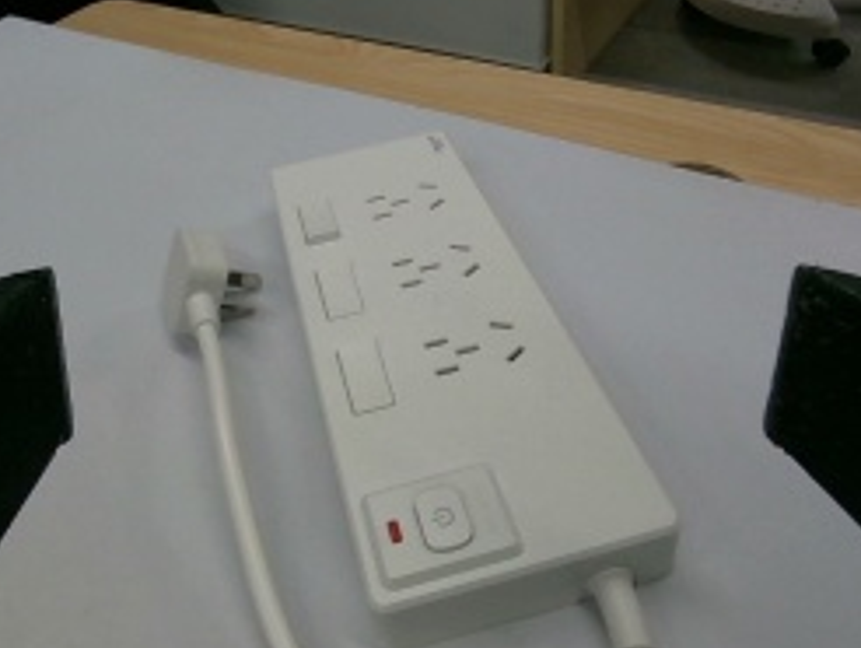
**Question:** Across, is the white plastic power strip bigger than 1 inch?
**Answer:** Yep

**Question:** From where the camera stands, is the plug near x=208, y=288 or the white plastic power strip closer?
**Answer:** Pretty sure it's the white plastic power strip.

**Question:** Please estimate how far the white plastic power strip near x=505, y=499 lies from the plug near x=208, y=288.
**Answer:** ~5 inches

